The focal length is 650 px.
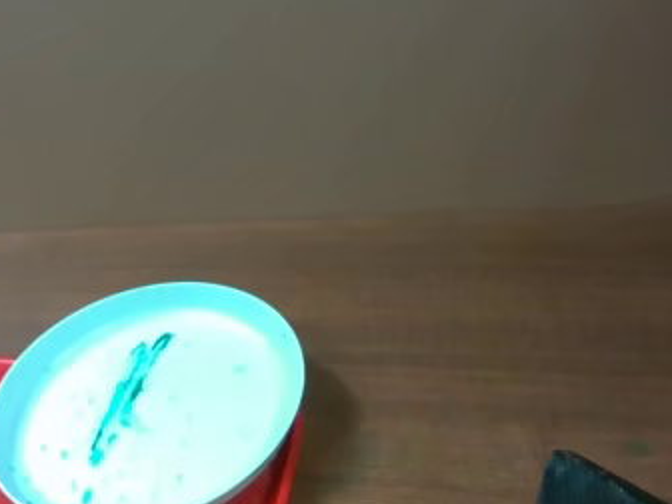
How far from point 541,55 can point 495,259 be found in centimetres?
17.2

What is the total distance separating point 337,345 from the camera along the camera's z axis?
440 mm

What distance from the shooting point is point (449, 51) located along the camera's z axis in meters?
0.556

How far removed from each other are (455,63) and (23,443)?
43.8 cm

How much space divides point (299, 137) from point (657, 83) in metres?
0.292

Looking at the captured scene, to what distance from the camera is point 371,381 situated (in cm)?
40.4

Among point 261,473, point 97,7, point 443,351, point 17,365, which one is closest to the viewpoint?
point 261,473

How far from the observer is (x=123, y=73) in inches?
22.38

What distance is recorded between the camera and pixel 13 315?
0.494 metres

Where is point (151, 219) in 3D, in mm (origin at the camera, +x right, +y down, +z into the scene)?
(-187, -33, 636)

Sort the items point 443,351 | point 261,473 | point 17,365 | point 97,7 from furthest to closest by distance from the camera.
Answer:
point 97,7 > point 443,351 > point 17,365 > point 261,473

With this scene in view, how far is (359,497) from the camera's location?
325mm

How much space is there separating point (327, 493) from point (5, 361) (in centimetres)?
23.8

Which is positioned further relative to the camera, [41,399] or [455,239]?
[455,239]

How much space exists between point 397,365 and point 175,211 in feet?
1.018

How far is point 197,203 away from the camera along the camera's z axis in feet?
2.055

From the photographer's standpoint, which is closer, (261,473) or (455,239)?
(261,473)

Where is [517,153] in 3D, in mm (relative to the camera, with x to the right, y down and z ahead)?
(154, -86, 595)

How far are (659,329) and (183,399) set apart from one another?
29.8cm

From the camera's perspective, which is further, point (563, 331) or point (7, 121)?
point (7, 121)

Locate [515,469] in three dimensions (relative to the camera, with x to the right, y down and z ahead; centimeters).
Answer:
(8.6, 10.7, 34.1)

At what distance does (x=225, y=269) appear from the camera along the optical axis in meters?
0.545

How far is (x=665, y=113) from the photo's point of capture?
0.578 metres
